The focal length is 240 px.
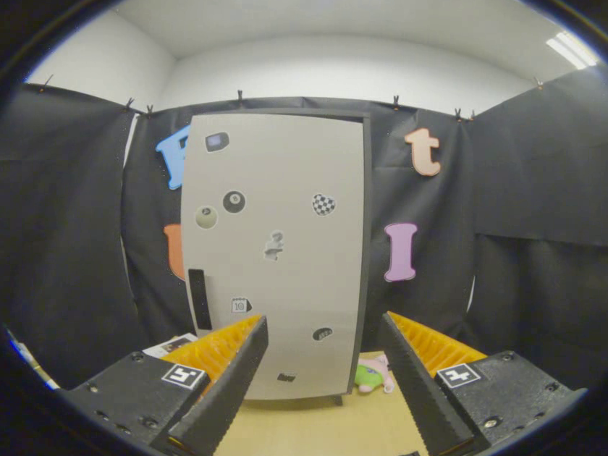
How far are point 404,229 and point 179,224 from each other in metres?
1.049

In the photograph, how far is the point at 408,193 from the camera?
1041 millimetres

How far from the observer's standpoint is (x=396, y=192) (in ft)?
3.377

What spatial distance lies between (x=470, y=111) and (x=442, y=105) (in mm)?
219

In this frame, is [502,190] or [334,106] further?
[334,106]

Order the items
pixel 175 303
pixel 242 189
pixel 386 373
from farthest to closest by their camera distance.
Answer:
pixel 175 303, pixel 386 373, pixel 242 189

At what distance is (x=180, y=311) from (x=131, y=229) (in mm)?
526

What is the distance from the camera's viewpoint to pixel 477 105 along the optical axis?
1.044 metres

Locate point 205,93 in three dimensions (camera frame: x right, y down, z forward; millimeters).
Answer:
(-628, -964, 1168)

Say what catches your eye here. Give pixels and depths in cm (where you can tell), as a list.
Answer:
- pale ball (205, 217)
- chequered heart (323, 204): 44.5 cm
- black billiard ball (234, 201): 41.0 cm
- light wooden floor (318, 433)

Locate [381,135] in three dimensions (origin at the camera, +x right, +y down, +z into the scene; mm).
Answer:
(372, -525, 1044)

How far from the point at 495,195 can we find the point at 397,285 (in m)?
0.710

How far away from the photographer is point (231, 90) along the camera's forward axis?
116.1 cm

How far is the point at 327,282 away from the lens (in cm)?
44.5

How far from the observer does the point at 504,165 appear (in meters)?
0.772

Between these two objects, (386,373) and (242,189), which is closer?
(242,189)

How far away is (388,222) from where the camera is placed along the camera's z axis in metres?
1.041

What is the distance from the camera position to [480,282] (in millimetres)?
954
